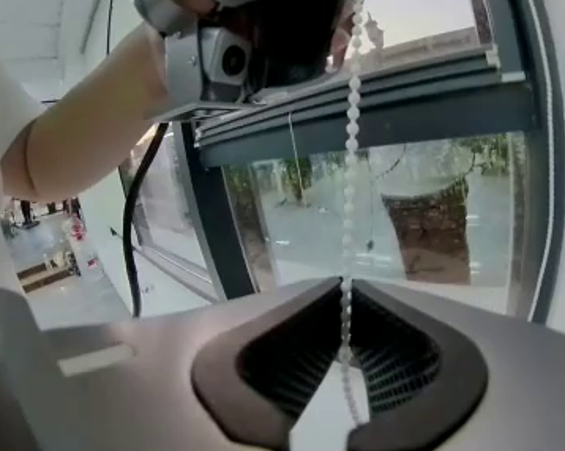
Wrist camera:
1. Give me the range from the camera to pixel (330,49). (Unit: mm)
117 mm.
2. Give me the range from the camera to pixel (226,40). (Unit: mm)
109 mm.
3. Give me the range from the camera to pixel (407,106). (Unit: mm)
302 mm.
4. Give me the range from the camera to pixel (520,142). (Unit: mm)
233 mm.
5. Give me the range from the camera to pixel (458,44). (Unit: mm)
226 mm.
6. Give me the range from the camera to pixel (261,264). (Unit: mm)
878 mm.
